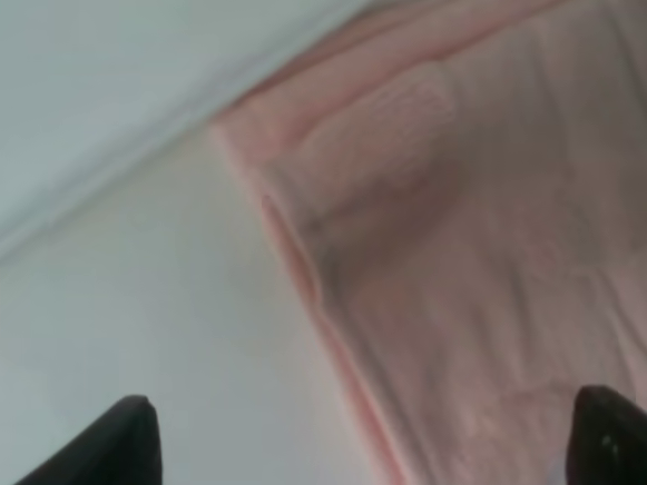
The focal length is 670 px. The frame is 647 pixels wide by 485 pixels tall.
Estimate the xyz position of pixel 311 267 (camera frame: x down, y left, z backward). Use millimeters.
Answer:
(6, 3, -165)

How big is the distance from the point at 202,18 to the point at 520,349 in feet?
0.38

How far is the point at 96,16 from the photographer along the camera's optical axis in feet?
0.50

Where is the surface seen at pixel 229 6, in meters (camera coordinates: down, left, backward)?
(-0.056, 0.022, -0.162)

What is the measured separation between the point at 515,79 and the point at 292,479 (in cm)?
11.6

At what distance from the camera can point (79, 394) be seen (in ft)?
0.50

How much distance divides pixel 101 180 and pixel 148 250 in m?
0.02

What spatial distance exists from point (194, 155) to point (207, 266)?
26 millimetres

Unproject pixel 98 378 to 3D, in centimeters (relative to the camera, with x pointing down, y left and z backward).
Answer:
(3.1, 5.0, -15.3)

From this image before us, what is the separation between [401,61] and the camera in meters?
0.17

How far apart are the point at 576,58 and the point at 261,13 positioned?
0.08m

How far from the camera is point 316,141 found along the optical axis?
0.16 meters

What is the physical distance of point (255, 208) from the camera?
162 millimetres

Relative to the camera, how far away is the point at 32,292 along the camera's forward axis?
0.489ft

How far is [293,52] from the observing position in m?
0.17

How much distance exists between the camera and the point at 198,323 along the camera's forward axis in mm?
159

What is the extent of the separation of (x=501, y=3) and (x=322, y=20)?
4.7cm

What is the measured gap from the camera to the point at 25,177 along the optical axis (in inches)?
5.90
